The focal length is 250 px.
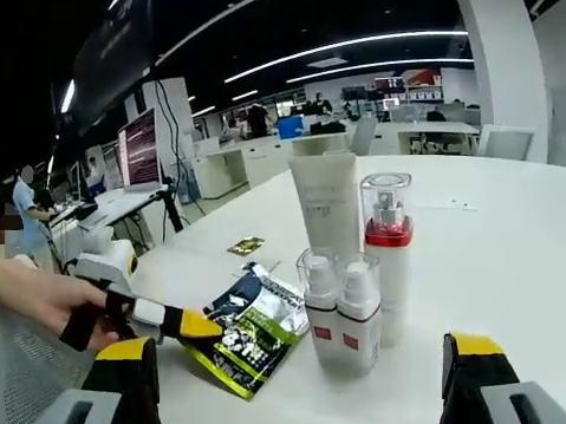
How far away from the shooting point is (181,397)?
199mm

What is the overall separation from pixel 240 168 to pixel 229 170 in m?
0.187

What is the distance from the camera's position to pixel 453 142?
250.1 centimetres

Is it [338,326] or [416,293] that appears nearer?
[338,326]

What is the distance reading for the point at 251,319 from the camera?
0.266m

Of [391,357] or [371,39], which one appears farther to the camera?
[371,39]

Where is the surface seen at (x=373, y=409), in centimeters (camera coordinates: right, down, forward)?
(7.6, 16.8, 15.4)

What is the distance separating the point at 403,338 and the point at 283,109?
6.195m

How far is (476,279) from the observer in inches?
9.99

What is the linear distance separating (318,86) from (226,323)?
20.811ft

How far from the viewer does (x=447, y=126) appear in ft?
7.082

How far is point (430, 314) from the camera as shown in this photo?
233 millimetres

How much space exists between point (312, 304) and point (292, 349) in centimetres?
9.7

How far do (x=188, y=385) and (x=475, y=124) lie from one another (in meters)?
4.208

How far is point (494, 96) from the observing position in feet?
5.468

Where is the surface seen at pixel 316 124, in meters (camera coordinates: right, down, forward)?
(0.379, -1.041, 2.822)

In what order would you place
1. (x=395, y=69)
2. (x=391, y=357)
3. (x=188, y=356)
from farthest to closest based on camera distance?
(x=395, y=69)
(x=188, y=356)
(x=391, y=357)

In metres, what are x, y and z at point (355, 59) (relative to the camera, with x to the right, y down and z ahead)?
(1.648, -3.702, 5.023)

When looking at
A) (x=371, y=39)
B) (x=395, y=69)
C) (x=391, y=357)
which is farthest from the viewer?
(x=395, y=69)

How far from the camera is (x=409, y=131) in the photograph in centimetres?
213.2

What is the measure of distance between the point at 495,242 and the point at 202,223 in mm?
721

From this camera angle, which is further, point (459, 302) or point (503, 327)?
point (459, 302)

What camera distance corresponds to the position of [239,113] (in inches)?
219.20
